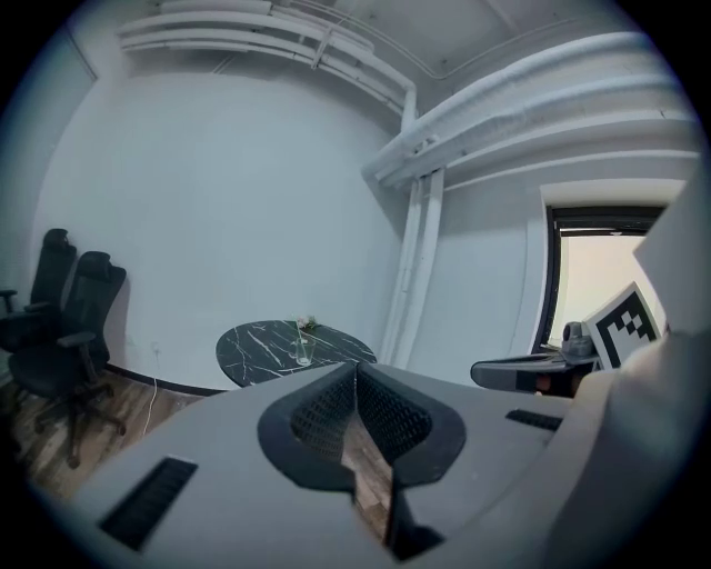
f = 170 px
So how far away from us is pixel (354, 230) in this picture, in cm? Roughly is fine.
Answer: ~140 cm.
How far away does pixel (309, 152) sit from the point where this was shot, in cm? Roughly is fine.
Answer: ~113 cm.
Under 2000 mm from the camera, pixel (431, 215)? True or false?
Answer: True.
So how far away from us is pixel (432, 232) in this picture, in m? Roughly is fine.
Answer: ~1.07 m.
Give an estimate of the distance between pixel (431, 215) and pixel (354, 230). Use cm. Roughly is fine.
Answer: ~63 cm.
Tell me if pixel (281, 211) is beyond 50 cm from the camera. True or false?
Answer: True.
